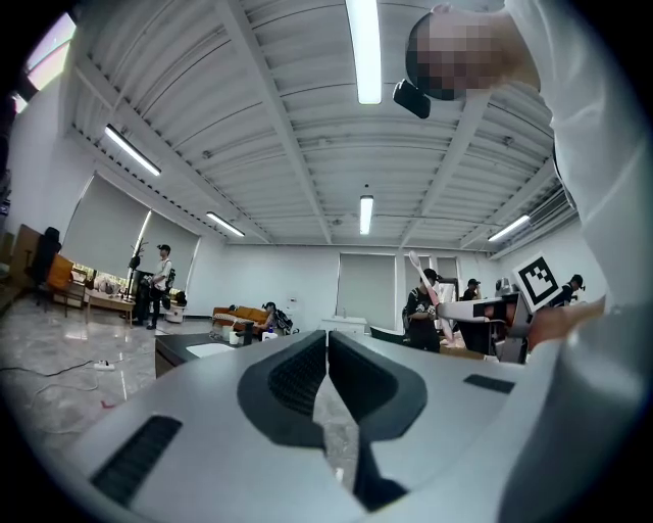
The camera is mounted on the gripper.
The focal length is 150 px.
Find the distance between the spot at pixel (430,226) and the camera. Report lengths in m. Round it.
Approximately 3.11 meters.
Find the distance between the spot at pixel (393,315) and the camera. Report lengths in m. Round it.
Approximately 3.69 meters.
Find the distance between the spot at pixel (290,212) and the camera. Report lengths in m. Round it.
Approximately 3.23 meters.
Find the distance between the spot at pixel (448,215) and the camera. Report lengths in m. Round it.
Approximately 2.56 meters.
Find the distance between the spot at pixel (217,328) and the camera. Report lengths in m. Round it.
Approximately 3.47 meters.
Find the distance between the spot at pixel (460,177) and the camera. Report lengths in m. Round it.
Approximately 1.66 meters.
